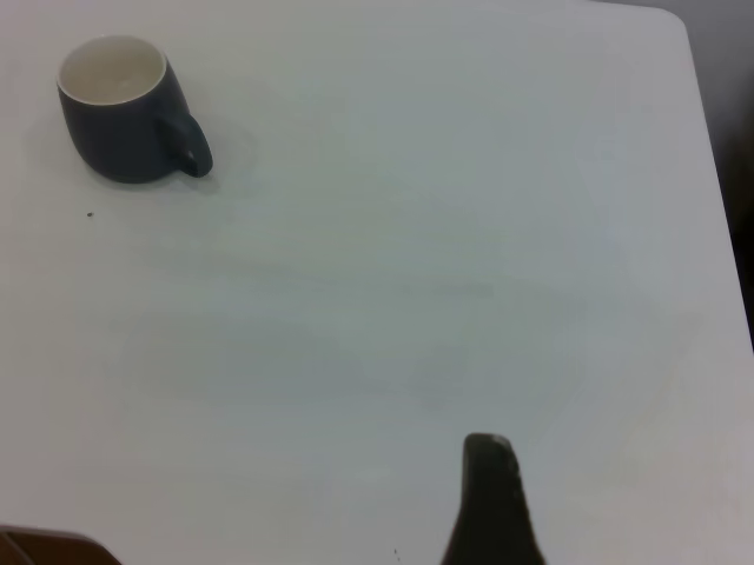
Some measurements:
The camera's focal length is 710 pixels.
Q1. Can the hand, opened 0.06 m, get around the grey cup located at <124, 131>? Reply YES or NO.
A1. NO

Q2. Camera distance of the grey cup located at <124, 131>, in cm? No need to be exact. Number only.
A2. 54

